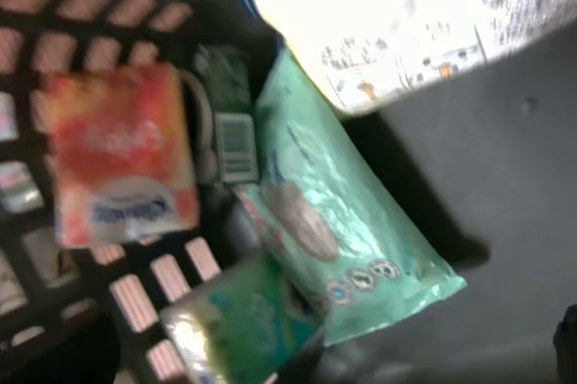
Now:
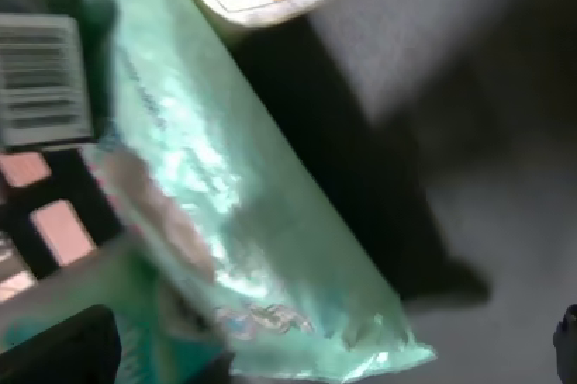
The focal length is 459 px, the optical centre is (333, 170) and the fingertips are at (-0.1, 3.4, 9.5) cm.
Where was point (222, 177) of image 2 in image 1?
[346, 189]
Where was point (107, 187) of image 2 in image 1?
[256, 214]
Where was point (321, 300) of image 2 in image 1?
[402, 252]
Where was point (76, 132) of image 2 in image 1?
[250, 176]
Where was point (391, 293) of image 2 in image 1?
[436, 253]
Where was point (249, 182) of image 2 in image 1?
[361, 192]
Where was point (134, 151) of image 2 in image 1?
[291, 182]
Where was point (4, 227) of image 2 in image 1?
[174, 252]
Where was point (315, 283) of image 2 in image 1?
[398, 243]
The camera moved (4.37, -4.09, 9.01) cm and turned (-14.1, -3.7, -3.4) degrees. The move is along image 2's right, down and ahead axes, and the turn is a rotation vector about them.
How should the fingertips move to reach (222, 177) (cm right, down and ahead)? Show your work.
Same point in image 1: (346, 189)
Lens distortion: small
Corrected for the turn = (346, 189) rotated by (14.1, 3.7, 3.4) degrees = (379, 76)
Parallax in x = 379 − 222 = 157 px
Pixels from centre = 379 − 333 = 46 px
Depth = (focal length × move right − pixels from centre × move ahead) ÷ parallax = (459 × 4.37 − 46 × 9.01) ÷ 157 = (2005.83 − 414.46) ÷ 157 = 1591.37 ÷ 157 = 10.1 cm
Right of the camera = (x − centre x) × depth ÷ focal length = (222 − 333) × 10.1 ÷ 459 = -2.4 cm
Down from the camera = (y − centre y) × depth ÷ focal length = (177 − 170) × 10.1 ÷ 459 = 0.2 cm
From the fingertips = (right, down, depth) − fingertips = (-2.4, 0.2, 10.1) − (-0.1, 3.4, 9.5) = (-2.3, -3.2, 0.6) cm
Between the fingers? no
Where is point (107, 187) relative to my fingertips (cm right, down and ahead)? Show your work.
Same point in image 1: (256, 214)
Lens distortion: small
Corrected for the turn = (256, 214) rotated by (14.1, 3.7, 3.4) degrees = (287, 97)
Parallax in x = 287 − 107 = 180 px
Pixels from centre = 287 − 333 = -46 px
Depth = (focal length × move right − pixels from centre × move ahead) ÷ parallax = (459 × 4.37 − (-46) × 9.01) ÷ 180 = (2005.83 − (-414.46)) ÷ 180 = 2420.29 ÷ 180 = 13.4 cm
Right of the camera = (x − centre x) × depth ÷ focal length = (107 − 333) × 13.4 ÷ 459 = -6.6 cm
Down from the camera = (y − centre y) × depth ÷ focal length = (187 − 170) × 13.4 ÷ 459 = 0.5 cm
From the fingertips = (right, down, depth) − fingertips = (-6.6, 0.5, 13.4) − (-0.1, 3.4, 9.5) = (-6.5, -2.9, 3.9) cm
Between the fingers? no
